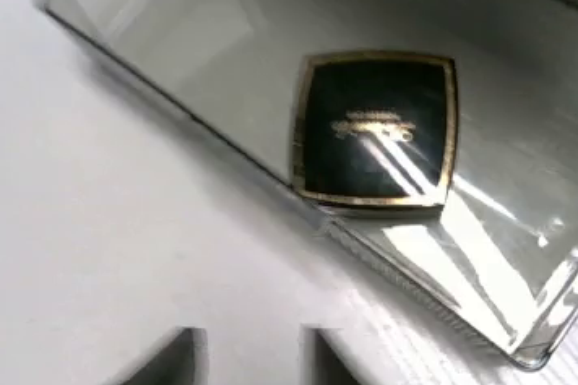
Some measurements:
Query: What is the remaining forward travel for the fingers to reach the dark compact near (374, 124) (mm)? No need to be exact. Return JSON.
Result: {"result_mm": 128}
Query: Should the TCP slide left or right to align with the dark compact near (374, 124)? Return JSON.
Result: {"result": "right"}
